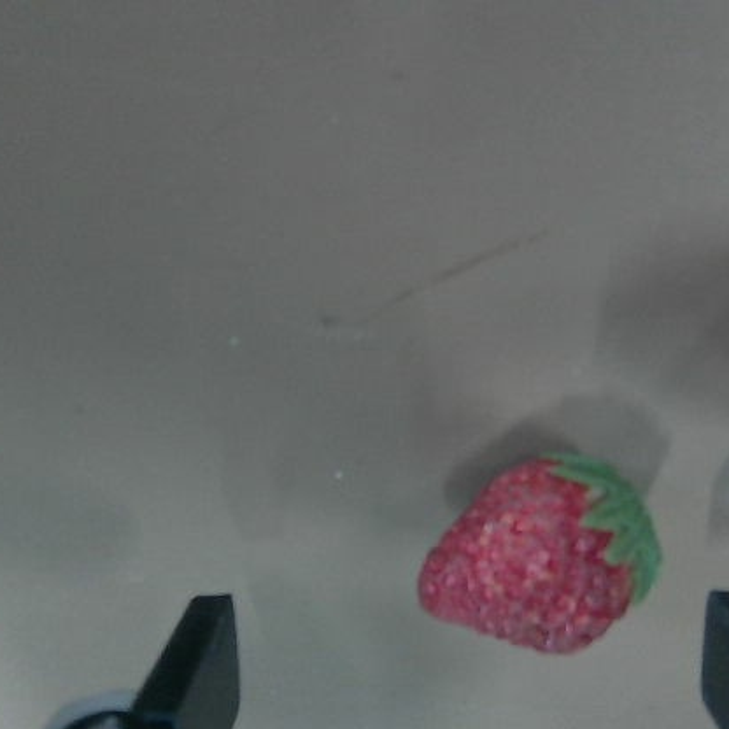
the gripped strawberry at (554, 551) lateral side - right
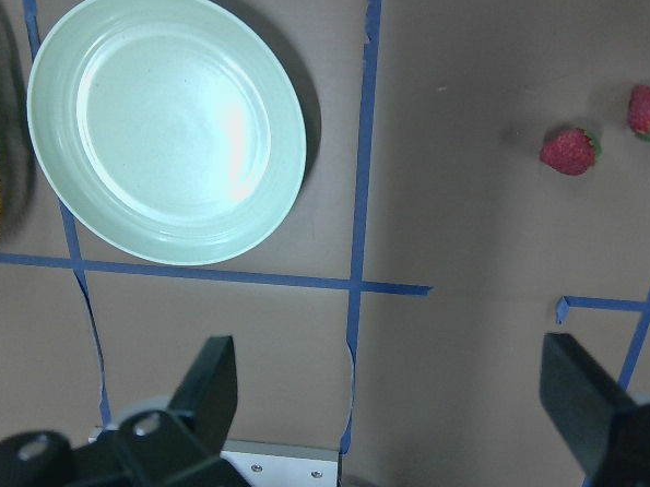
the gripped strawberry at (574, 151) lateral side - right
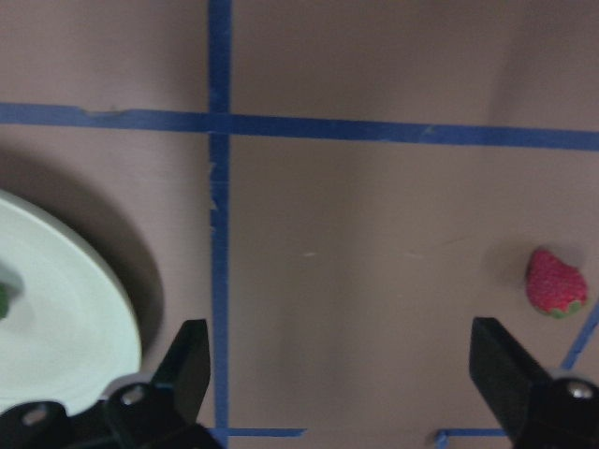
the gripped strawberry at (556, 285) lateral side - right
